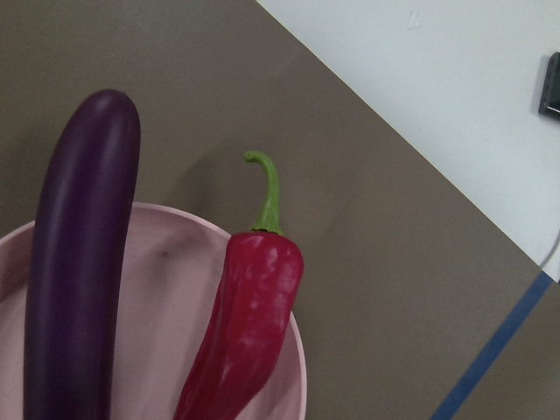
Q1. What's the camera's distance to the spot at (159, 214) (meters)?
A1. 0.228

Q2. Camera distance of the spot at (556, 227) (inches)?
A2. 16.1

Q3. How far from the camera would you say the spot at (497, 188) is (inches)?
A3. 16.0

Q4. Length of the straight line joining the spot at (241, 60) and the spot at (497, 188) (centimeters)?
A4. 28.6

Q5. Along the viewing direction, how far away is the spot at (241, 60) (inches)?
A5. 11.1

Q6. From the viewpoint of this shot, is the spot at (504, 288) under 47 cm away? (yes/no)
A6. Yes

